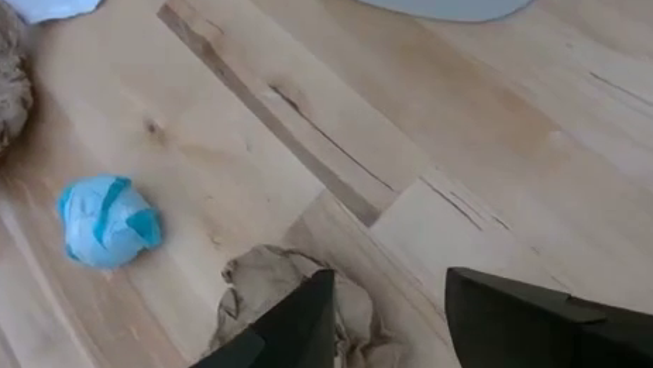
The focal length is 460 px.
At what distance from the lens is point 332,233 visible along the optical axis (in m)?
0.220

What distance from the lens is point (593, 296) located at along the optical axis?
0.169m

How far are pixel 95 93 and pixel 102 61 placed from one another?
0.073 ft

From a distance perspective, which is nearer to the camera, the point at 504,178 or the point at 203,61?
the point at 504,178

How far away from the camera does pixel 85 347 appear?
271 mm

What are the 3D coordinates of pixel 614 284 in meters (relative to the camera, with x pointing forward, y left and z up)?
(0.167, -0.111, -0.038)

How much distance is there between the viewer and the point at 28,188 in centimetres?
31.8

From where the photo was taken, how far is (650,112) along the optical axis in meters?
0.172

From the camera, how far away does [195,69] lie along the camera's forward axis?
0.274m

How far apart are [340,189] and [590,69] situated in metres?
0.119

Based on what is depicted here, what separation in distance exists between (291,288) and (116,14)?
0.752 ft

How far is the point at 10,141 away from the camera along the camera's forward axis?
314mm

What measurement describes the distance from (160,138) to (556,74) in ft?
0.705

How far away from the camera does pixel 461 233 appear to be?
0.637ft

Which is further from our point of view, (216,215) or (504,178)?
(216,215)

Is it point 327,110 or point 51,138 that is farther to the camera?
point 51,138

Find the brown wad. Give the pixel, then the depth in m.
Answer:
(264, 285), 0.200 m

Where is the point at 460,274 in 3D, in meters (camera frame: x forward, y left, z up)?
(0.098, -0.030, -0.020)
